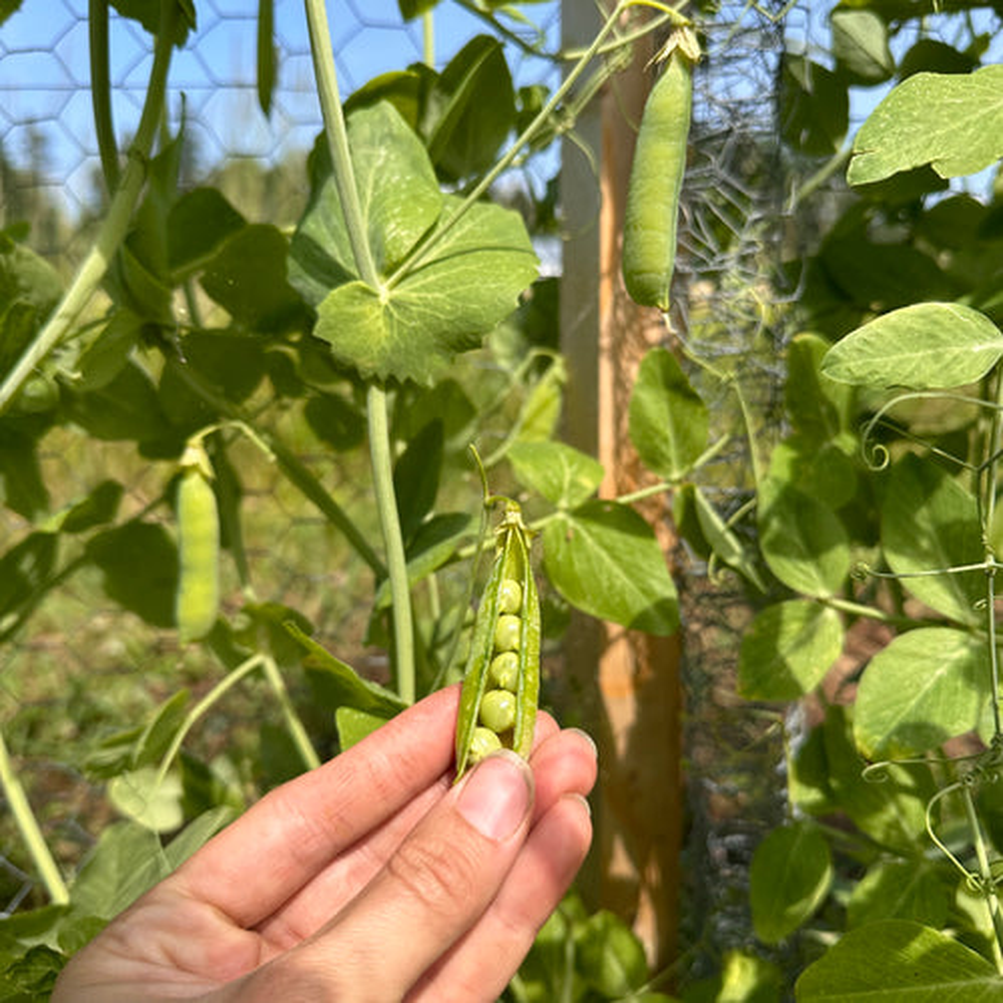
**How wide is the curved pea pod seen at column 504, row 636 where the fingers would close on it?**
roughly 1.6 centimeters

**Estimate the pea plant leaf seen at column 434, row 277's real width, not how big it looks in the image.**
Maybe 6.2 centimeters.

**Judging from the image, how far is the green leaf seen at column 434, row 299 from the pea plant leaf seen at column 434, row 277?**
It comes to 0.8 centimeters.

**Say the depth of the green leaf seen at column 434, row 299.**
Estimated at 42.9 centimeters.

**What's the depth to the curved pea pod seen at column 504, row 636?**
The depth is 38.8 centimeters.

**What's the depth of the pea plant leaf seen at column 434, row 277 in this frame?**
Somewhere near 43.4 centimeters.

